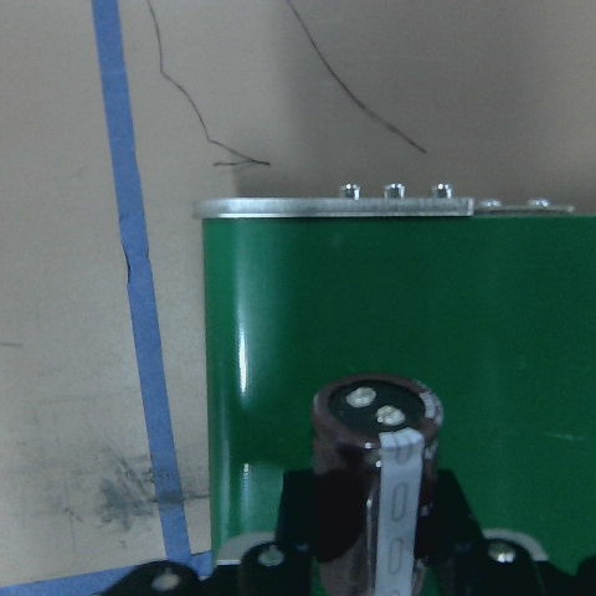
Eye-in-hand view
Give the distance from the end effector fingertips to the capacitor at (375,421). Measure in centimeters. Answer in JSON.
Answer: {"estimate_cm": 3.8}
